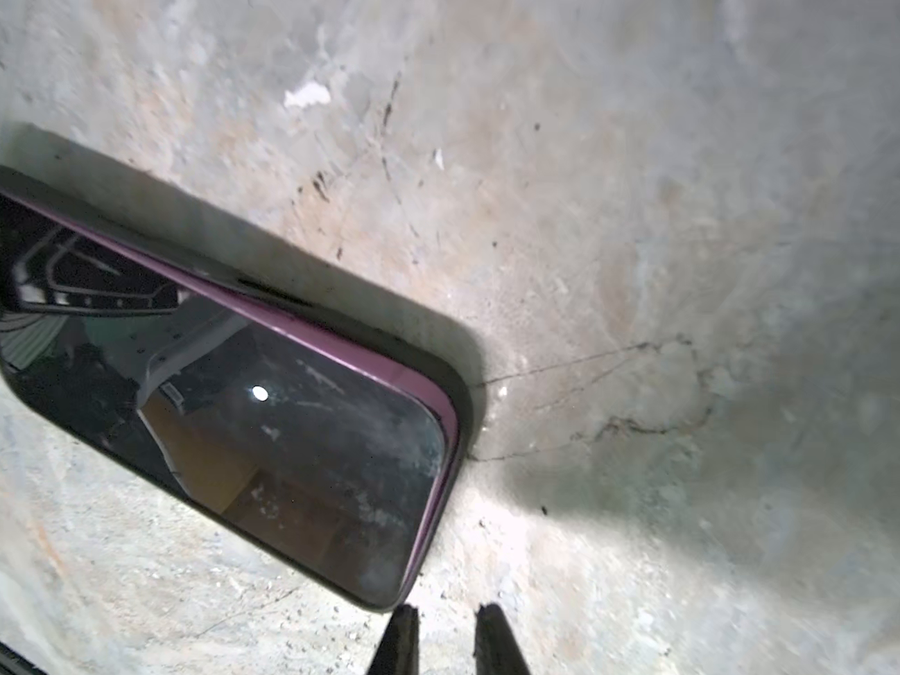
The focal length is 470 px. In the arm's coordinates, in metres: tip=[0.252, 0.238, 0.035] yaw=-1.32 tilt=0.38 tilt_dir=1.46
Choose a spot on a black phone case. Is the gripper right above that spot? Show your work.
Black phone case: at (456, 389)
Where the gripper would land: (478, 534)
Error right in the image ≈ -0.004 m
Error up in the image ≈ 0.039 m
Image right, in the arm's axes = (cos(yaw), sin(yaw)) = (cos(-1.32), sin(-1.32)) = (0.248, -0.969)
Image up, in the arm's axes = (-sin(yaw), cos(yaw)) = (0.969, 0.248)
Move = error right × image right + error up × image up = -0.004 × (0.248, -0.969) + 0.039 × (0.969, 0.248) = (0.037, 0.014) m
New position = tip + move = (0.252, 0.238) + (0.037, 0.014) = (0.289, 0.252) m
Length of the move = √(0.037² + 0.014²) = 0.040 m
Lined up (within 0.02 m)? 0.040 ≥ 0.02, so no
